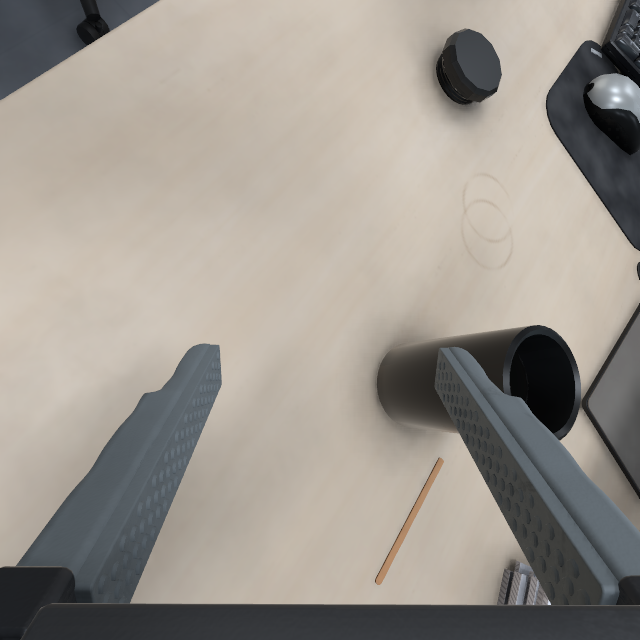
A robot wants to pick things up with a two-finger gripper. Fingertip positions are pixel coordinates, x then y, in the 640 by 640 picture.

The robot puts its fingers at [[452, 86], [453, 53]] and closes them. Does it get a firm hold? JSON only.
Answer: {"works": false, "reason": "too_narrow"}

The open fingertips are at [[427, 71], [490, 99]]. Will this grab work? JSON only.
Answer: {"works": true}

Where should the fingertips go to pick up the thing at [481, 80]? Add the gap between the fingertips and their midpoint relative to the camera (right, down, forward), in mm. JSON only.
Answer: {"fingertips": [[435, 35], [485, 113]], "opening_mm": 90, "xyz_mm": [141, -245, 443]}

